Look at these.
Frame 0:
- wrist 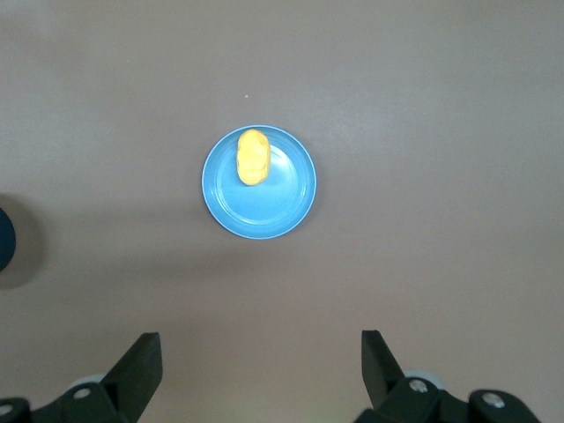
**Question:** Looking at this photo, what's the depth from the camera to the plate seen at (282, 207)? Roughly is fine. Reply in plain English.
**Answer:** The depth is 24 inches.

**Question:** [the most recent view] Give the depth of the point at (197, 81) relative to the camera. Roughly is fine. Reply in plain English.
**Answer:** 23 inches.

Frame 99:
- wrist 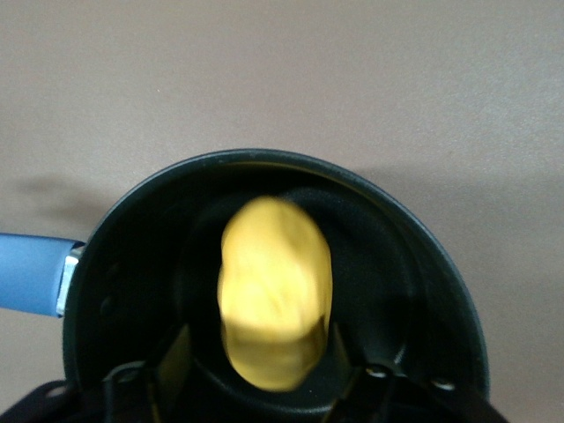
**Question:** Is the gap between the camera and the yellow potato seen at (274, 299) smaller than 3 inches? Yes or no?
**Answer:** no

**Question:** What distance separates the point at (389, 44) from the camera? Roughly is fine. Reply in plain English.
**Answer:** Around 7 inches.

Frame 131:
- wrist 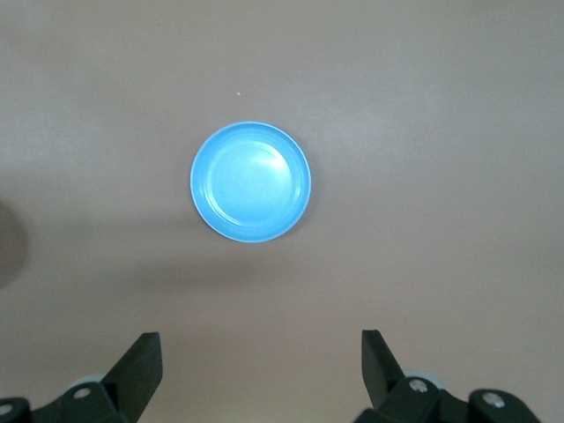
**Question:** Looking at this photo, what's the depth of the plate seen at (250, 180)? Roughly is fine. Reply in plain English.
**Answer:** 23 inches.

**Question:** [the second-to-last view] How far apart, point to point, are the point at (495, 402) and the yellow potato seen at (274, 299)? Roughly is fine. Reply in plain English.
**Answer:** Around 6 inches, point to point.

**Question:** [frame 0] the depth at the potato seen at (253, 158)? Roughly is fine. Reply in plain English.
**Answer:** About 22 inches from the camera.

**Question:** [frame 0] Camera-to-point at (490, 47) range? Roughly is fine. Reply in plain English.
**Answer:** It's about 23 inches away.

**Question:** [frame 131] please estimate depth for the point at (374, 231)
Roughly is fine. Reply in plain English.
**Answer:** 23 inches or so.

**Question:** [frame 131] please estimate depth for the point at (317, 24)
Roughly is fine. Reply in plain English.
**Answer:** Somewhere near 22 inches.

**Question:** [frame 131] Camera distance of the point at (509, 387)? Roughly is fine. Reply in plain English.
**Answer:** It's about 25 inches away.

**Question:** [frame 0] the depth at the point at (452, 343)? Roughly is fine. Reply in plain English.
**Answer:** Approximately 26 inches.

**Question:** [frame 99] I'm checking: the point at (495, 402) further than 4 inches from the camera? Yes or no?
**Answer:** yes

